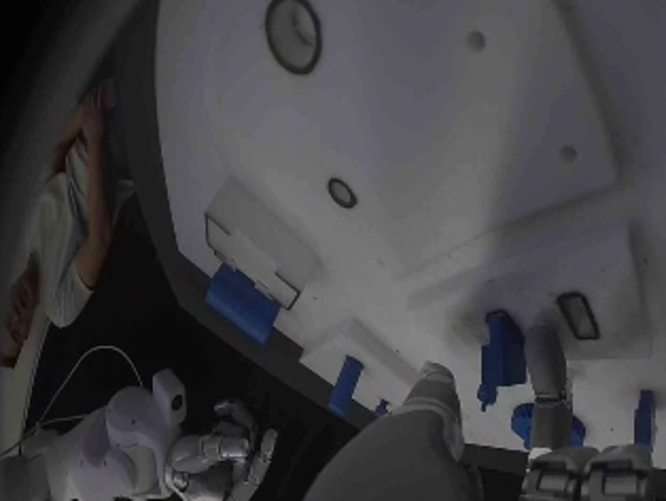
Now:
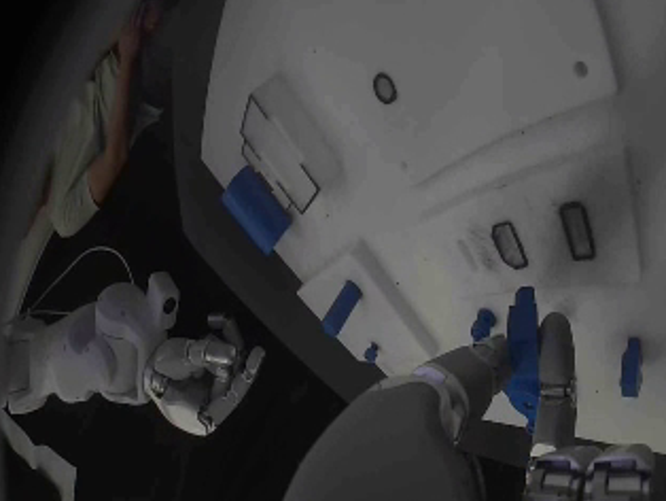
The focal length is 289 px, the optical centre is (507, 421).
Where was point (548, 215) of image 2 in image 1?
[545, 304]
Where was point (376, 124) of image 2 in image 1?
[342, 225]
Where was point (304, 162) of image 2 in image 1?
[278, 269]
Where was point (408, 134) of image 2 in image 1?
[378, 236]
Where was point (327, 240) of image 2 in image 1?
[320, 319]
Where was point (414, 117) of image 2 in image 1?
[381, 220]
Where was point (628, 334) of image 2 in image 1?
[640, 388]
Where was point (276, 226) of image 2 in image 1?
[267, 314]
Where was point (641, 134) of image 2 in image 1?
[646, 210]
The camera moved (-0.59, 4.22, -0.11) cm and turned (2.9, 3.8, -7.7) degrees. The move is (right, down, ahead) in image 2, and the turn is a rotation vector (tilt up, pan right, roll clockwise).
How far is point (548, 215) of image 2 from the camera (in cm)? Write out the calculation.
In image 1: (545, 304)
Lens distortion: too large to triangulate
Depth by eye: about 11.3 cm
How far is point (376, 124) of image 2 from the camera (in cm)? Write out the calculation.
In image 1: (342, 225)
Lens distortion: too large to triangulate
Depth by eye: about 10.0 cm
